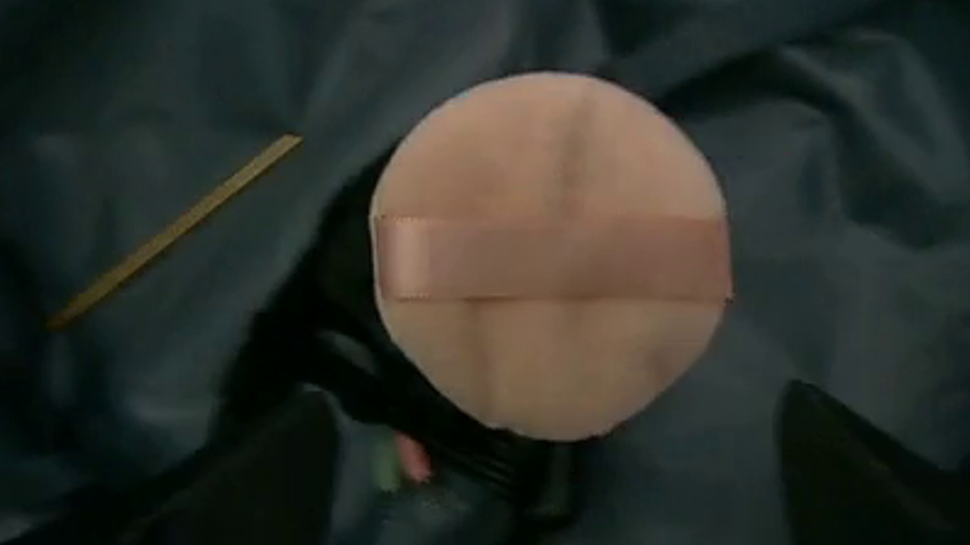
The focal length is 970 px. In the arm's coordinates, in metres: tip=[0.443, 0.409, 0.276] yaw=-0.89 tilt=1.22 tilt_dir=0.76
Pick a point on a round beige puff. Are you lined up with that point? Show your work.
Round beige puff: at (550, 257)
Going straight down, the gripper lands at: (592, 433)
Error right in the image ≈ -0.005 m
Error up in the image ≈ 0.029 m
Image right, in the arm's axes = (cos(yaw), sin(yaw)) = (cos(-0.89), sin(-0.89)) = (0.629, -0.777)
Image up, in the arm's axes = (-sin(yaw), cos(yaw)) = (0.777, 0.629)
Move = error right × image right + error up × image up = -0.005 × (0.629, -0.777) + 0.029 × (0.777, 0.629) = (0.019, 0.022) m
New position = tip + move = (0.443, 0.409) + (0.019, 0.022) = (0.462, 0.431) m
Distance to move = √(0.019² + 0.022²) = 0.029 m
Lined up (within 0.02 m)? 0.029 ≥ 0.02, so no
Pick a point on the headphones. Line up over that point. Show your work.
Headphones: at (416, 494)
Going straight down, the gripper lands at: (592, 433)
Error right in the image ≈ -0.116 m
Error up in the image ≈ 0.016 m, after correcting for the viewing angle (in raw pixels, the point is below the landing spot)
Image right, in the arm's axes = (cos(yaw), sin(yaw)) = (cos(-0.89), sin(-0.89)) = (0.629, -0.777)
Image up, in the arm's axes = (-sin(yaw), cos(yaw)) = (0.777, 0.629)
Move = error right × image right + error up × image up = -0.116 × (0.629, -0.777) + 0.016 × (0.777, 0.629) = (-0.061, 0.100) m
New position = tip + move = (0.443, 0.409) + (-0.061, 0.100) = (0.382, 0.509) m
Distance to move = √((-0.061)² + 0.100²) = 0.117 m
Lined up before the move (within 0.02 m)? 0.117 ≥ 0.02, so no
